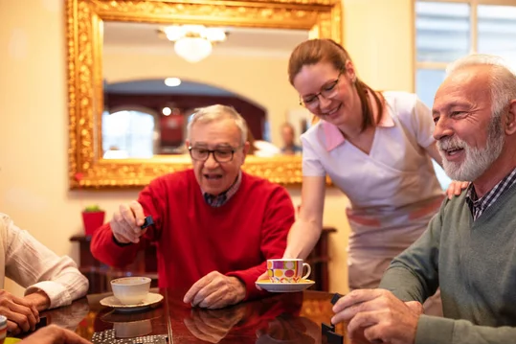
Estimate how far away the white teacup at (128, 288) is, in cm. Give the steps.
Opposite edges: (111, 288), (149, 288)
Physical size ~ 11.7 cm
Apparent size = 149 - 111 = 38 px
Focal length ~ 530 px
Distance = focal length * physical size / apparent size = 530 * 11.7 / 38 = 163.2 cm
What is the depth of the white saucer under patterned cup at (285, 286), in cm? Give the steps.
Opposite edges: (255, 285), (314, 284)
Physical size ~ 17.2 cm
Apparent size = sqrt((314 - 255)**2 + (285 - 284)**2) = 59 px
Distance = focal length * physical size / apparent size = 530 * 17.2 / 59 = 154.5 cm
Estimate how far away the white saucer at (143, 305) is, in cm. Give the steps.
Opposite edges: (99, 302), (163, 298)
Physical size ~ 20.0 cm
Apparent size = sqrt((163 - 99)**2 + (302 - 298)**2) = 64 px
Distance = focal length * physical size / apparent size = 530 * 20.0 / 64 = 165.6 cm
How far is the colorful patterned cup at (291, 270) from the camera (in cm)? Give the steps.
Opposite edges: (267, 270), (311, 270)
Physical size ~ 13.3 cm
Apparent size = 311 - 267 = 44 px
Distance = focal length * physical size / apparent size = 530 * 13.3 / 44 = 160.2 cm
